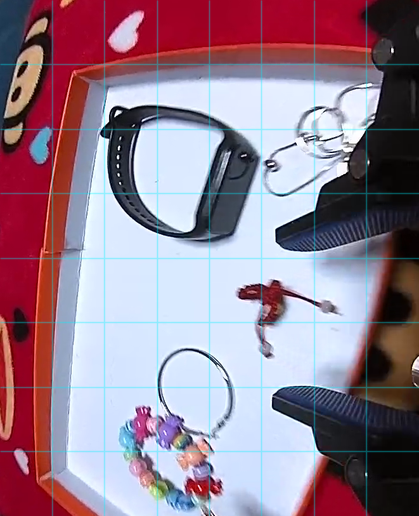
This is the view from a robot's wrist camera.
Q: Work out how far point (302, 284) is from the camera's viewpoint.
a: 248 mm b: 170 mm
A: b
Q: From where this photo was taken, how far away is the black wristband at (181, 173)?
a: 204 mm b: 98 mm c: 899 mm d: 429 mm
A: a
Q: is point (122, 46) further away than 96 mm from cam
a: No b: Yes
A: b
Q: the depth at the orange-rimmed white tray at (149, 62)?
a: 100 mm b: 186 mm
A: b
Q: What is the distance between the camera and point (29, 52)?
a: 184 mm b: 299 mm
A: b
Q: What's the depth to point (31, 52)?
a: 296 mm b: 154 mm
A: a
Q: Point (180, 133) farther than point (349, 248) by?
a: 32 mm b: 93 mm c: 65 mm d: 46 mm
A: d
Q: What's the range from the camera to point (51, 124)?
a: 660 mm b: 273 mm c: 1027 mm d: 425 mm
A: b
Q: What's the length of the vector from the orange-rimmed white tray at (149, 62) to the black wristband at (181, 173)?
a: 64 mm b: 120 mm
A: a
